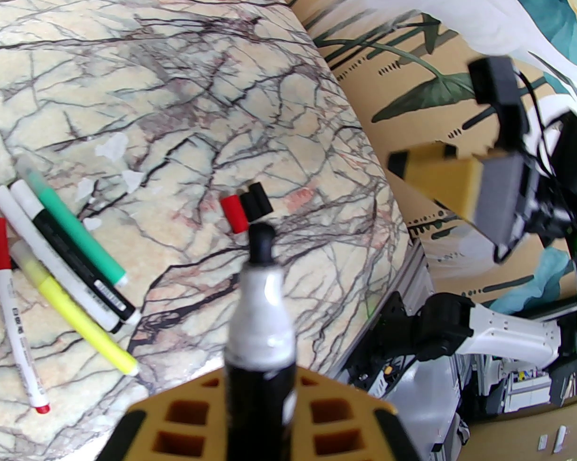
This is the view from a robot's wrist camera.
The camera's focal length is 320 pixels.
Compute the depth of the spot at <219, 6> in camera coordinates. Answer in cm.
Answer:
40.4 cm.
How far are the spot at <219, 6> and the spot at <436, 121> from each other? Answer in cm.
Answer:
47.8 cm.
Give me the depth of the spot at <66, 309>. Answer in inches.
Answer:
6.8 in.
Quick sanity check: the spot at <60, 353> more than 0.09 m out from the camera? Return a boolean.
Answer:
True
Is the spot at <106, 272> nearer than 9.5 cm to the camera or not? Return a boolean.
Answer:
False
